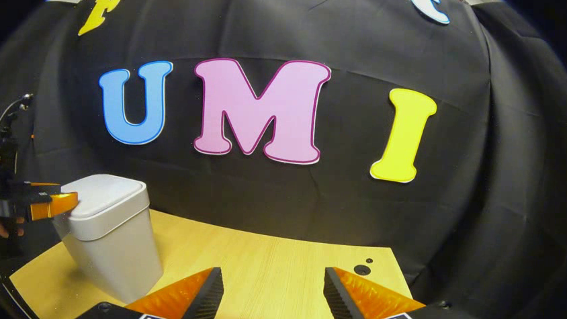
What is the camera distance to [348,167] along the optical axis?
0.57 meters

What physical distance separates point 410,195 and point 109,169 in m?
1.10

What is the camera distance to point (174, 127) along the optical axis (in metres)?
0.58

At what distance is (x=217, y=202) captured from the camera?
674mm

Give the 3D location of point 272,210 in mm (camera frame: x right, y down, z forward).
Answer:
(-34, 183, 659)

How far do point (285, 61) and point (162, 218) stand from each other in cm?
78.9

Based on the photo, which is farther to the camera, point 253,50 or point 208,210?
point 208,210

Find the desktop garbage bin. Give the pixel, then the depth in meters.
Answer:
(109,236), 0.268 meters

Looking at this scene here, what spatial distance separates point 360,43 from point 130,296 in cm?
91.3

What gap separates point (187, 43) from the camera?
0.48 meters

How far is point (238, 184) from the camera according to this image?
2.072ft

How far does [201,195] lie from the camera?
67.1 cm

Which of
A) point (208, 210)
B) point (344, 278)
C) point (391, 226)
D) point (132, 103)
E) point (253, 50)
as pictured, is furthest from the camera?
point (208, 210)

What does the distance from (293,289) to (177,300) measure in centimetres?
52.3

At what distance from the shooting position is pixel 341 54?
0.47 meters

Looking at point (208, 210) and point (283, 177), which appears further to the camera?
point (208, 210)

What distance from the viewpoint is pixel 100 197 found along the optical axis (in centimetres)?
29.1

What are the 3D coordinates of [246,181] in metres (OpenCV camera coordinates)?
(-0.110, 0.074, 0.624)
